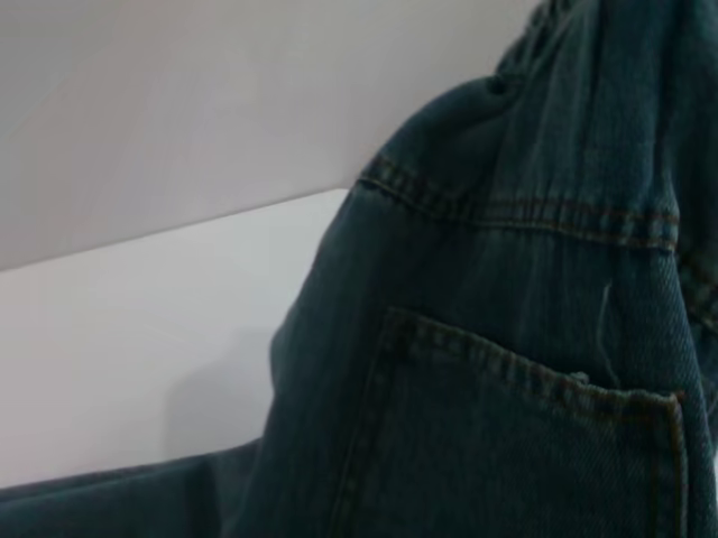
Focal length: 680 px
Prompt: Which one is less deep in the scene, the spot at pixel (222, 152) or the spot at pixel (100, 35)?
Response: The spot at pixel (100, 35)

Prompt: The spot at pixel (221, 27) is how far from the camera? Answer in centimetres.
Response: 39.1 centimeters

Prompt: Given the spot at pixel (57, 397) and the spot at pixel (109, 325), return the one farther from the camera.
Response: The spot at pixel (109, 325)

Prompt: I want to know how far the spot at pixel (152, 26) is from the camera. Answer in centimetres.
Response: 35.5 centimeters

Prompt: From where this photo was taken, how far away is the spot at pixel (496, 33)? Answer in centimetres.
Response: 66.3 centimeters

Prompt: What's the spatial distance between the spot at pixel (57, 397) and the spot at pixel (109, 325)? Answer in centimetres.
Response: 6.2 centimeters

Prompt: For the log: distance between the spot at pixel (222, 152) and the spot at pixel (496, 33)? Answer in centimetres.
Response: 34.1 centimeters

